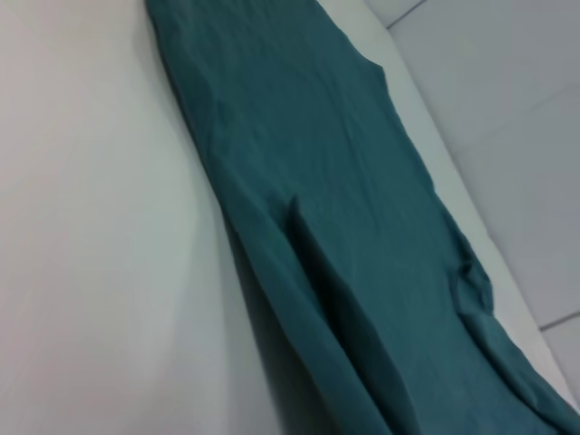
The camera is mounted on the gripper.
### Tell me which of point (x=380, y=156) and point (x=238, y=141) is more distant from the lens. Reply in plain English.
My answer is point (x=380, y=156).

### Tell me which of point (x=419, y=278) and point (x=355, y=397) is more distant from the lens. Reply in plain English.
My answer is point (x=419, y=278).

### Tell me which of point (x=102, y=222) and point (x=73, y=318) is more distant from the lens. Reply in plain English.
My answer is point (x=102, y=222).

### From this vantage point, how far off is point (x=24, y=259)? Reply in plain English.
I'd estimate 18.5 centimeters.

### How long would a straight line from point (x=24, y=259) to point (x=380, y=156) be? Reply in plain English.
That's roughly 48.4 centimeters.

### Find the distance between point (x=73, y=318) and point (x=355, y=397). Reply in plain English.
Looks like 15.6 centimeters.

